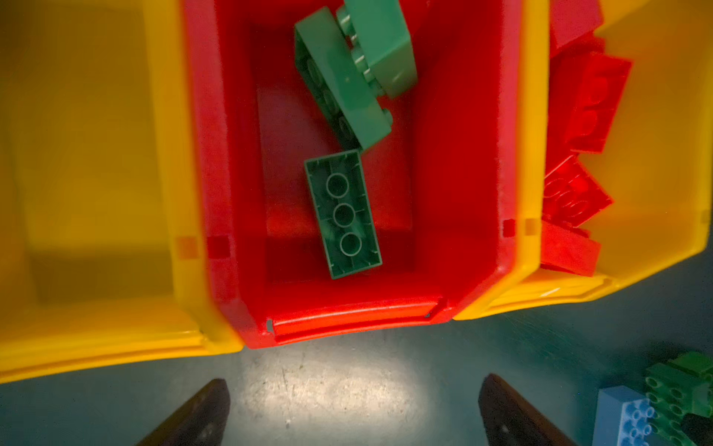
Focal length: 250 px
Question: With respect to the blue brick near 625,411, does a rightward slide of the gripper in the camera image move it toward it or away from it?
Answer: Toward it

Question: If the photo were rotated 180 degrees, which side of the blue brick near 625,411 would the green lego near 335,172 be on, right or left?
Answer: Right

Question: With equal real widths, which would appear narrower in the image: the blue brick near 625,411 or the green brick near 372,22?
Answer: The blue brick

